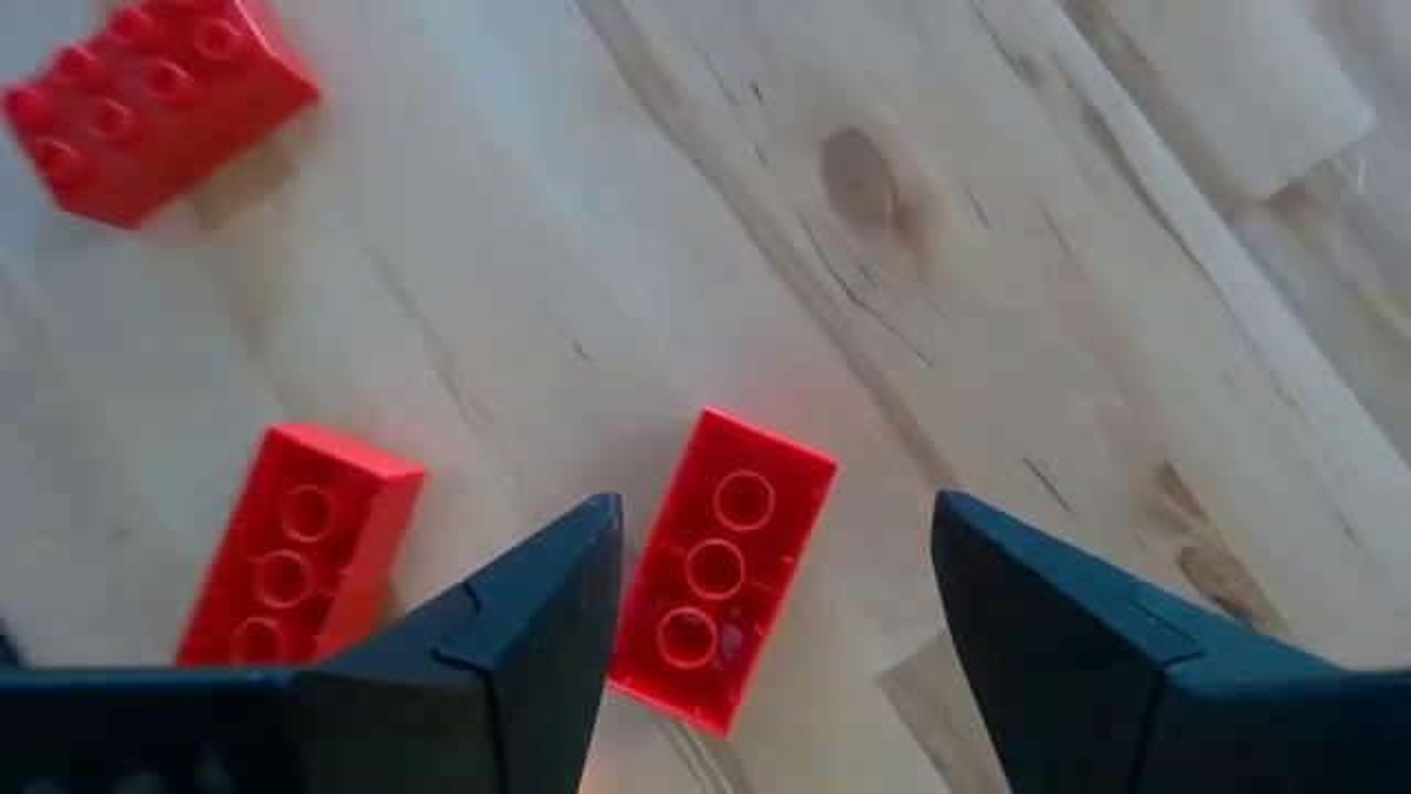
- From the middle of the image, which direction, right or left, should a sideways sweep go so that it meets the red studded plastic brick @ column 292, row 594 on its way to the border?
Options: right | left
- left
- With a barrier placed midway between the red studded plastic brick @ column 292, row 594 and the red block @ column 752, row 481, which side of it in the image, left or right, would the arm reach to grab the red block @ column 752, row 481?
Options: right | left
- right
